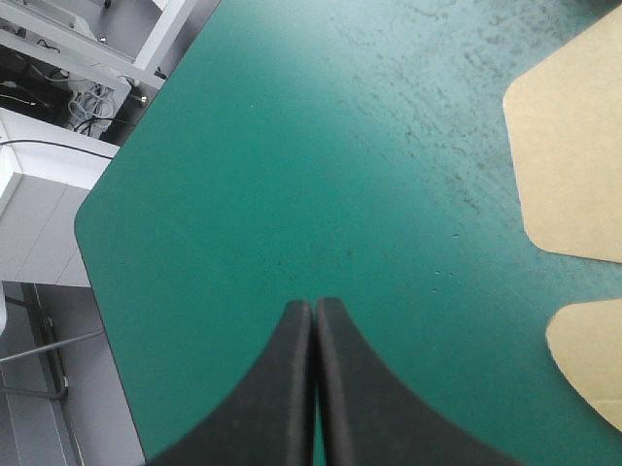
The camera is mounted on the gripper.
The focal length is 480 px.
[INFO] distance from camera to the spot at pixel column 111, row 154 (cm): 187
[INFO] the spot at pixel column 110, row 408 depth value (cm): 187
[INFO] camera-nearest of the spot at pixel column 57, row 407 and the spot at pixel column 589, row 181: spot at pixel column 589, row 181
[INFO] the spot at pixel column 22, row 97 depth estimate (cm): 190
